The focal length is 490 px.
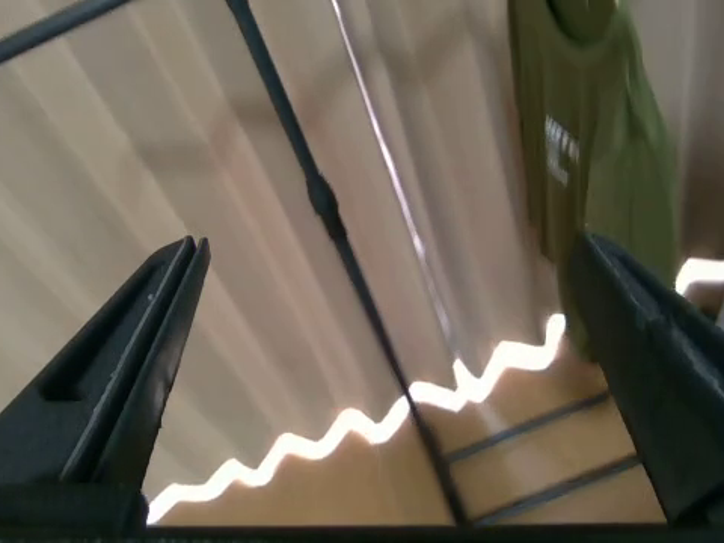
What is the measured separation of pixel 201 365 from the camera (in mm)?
980

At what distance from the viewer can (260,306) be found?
36.44 inches

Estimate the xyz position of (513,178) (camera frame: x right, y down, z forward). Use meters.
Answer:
(0.277, -0.171, 0.906)

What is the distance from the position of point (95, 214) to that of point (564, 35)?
2.257 feet

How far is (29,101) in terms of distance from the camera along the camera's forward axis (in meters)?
0.64

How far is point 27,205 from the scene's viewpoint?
717 millimetres

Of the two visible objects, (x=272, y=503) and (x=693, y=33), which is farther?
(x=272, y=503)

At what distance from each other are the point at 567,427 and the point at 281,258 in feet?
2.42

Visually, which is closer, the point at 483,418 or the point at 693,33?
the point at 693,33

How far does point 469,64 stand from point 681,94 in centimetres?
42.4

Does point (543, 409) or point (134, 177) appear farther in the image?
point (543, 409)

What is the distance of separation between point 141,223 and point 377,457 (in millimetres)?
766

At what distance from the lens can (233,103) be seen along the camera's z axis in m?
0.71

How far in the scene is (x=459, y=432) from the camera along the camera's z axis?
45.77 inches

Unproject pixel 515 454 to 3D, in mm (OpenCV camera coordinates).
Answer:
(335, 402, 1084)

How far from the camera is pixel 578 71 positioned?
52.0 centimetres

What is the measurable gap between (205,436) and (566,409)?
81.8cm

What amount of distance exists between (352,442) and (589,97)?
968mm

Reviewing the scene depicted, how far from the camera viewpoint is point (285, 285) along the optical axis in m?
0.91

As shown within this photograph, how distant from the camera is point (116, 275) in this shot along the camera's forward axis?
2.684 ft

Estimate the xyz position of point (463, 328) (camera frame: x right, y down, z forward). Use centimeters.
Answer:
(22.3, 12.3, 108.6)
